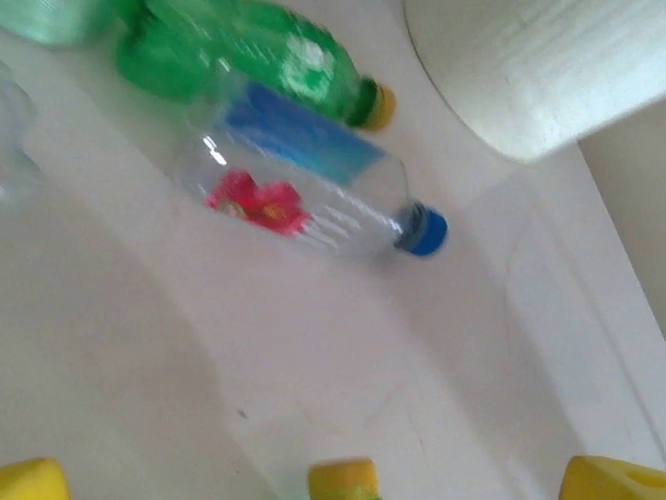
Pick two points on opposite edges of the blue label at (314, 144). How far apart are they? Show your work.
Real span ≈ 7.4 cm
Edges: (232, 104), (366, 169)
Span in the image = sqrt((366 - 232)^2 + (169 - 104)^2) = 149 px
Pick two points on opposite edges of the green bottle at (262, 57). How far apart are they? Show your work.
Real span ≈ 12.0 cm
Edges: (125, 37), (356, 71)
Span in the image = sqrt((356 - 125)^2 + (71 - 37)^2) = 233 px
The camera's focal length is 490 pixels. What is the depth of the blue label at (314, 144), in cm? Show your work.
Depth = focal length * real span / span in the image = 490 * 7.4 / 149 = 24.3 cm
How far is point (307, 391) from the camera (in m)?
0.251
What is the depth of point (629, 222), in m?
0.617
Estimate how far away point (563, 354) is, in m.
0.414
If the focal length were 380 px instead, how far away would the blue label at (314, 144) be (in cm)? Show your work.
Depth = focal length * real span / span in the image = 380 * 7.4 / 149 = 18.9 cm
